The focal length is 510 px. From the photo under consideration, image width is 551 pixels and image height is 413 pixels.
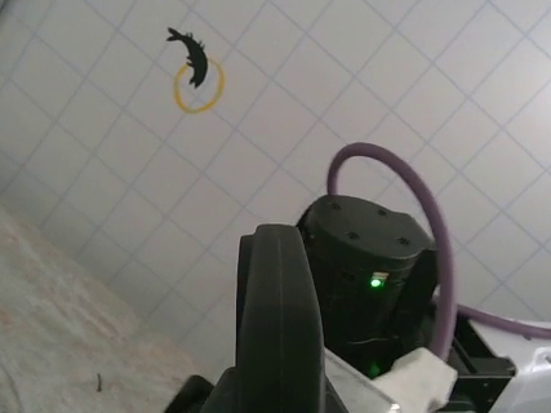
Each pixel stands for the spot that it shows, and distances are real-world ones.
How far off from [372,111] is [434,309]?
1.496 ft

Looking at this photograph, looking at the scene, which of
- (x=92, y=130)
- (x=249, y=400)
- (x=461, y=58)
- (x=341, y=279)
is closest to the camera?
(x=249, y=400)

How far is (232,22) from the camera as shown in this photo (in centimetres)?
68.0

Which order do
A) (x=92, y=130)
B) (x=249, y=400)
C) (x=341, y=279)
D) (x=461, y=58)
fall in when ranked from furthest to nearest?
(x=92, y=130)
(x=461, y=58)
(x=341, y=279)
(x=249, y=400)

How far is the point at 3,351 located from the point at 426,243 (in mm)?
453

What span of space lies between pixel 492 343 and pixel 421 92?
43.6 centimetres

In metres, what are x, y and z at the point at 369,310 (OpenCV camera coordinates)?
(0.044, 0.049, 0.238)

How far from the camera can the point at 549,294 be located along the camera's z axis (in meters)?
0.72

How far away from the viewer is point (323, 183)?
0.72 metres

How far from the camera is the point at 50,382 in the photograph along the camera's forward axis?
51.7 cm

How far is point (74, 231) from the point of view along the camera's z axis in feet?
2.54

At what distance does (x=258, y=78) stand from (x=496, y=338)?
0.48 meters

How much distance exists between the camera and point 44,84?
72.3 cm

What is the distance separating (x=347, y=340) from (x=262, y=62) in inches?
20.31

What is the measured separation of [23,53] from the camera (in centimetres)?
71.6

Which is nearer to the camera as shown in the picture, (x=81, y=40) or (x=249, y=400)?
(x=249, y=400)

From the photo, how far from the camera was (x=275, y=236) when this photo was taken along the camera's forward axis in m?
0.10

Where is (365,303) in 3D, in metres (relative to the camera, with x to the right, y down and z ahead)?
(0.042, 0.045, 0.236)

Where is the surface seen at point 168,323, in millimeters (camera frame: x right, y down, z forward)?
(-170, 185, 793)

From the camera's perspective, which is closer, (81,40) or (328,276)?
(328,276)

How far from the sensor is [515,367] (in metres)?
0.30

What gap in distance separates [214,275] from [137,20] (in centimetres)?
38.0

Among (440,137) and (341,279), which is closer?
(341,279)
